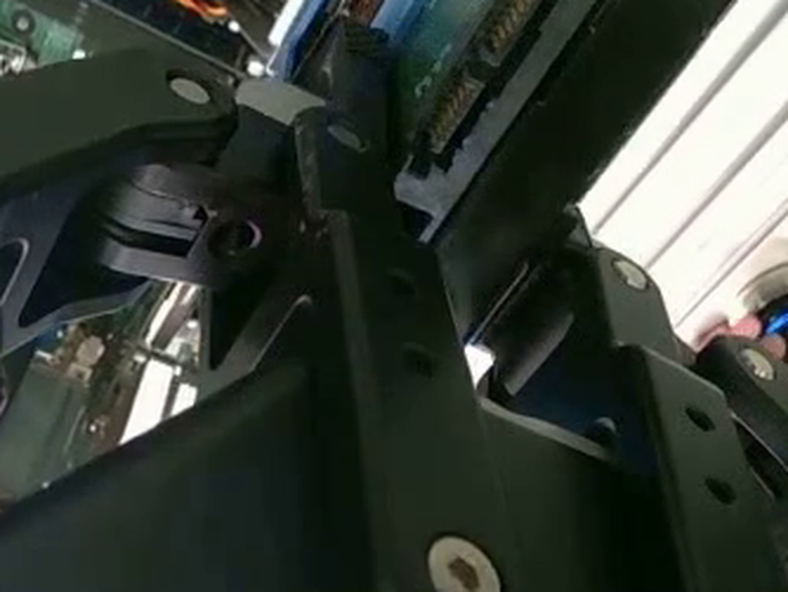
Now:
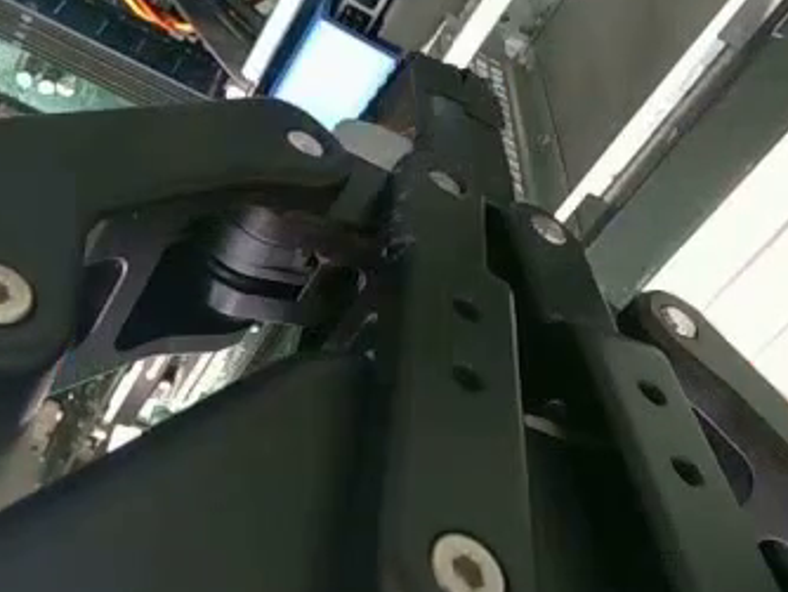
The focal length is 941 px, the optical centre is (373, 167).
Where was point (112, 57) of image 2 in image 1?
[153, 36]
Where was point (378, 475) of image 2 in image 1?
on the gripper
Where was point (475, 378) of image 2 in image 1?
on the gripper
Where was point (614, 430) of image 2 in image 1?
on the gripper
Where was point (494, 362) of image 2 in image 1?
on the gripper
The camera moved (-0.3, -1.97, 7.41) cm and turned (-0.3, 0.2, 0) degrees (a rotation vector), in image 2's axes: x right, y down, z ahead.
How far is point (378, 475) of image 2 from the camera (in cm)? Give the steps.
Match in image 1: it moves with the camera, so can't triangulate
Estimated depth ≈ 6.9 cm
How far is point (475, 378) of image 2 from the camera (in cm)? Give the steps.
Match in image 1: it moves with the camera, so can't triangulate
Estimated depth ≈ 8.4 cm
